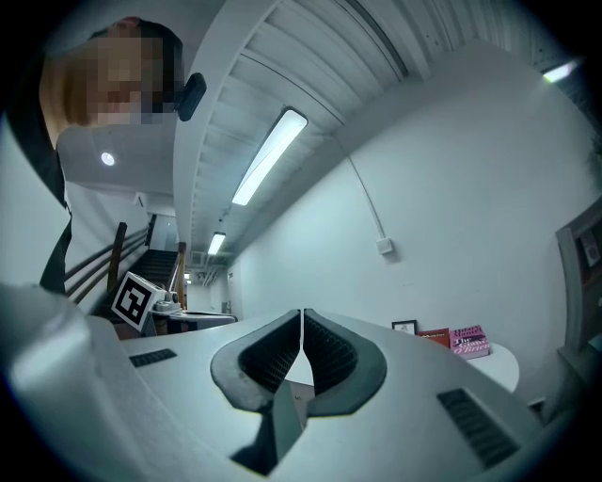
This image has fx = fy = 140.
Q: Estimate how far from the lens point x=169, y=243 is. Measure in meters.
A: around 2.825 m
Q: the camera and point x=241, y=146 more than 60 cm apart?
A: yes
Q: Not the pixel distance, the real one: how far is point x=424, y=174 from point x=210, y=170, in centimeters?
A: around 202.1 cm
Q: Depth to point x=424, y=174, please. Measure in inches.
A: around 26.0 in
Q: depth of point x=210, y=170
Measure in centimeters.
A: around 141.2 cm
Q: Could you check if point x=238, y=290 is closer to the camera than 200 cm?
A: no
